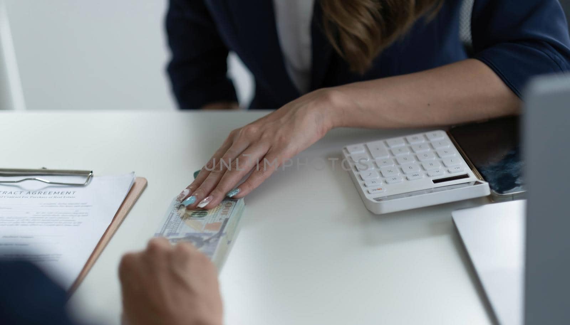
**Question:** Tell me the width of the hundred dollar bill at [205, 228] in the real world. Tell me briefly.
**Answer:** 6.3 centimetres

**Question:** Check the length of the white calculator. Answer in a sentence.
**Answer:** It's 14.6 centimetres long.

